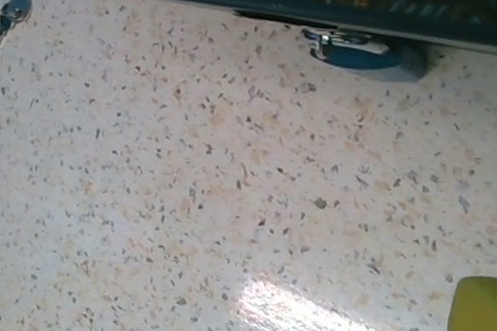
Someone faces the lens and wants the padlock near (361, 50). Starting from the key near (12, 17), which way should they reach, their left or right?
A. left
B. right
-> A.
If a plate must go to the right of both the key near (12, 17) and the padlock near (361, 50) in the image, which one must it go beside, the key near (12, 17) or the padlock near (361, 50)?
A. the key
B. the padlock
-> B.
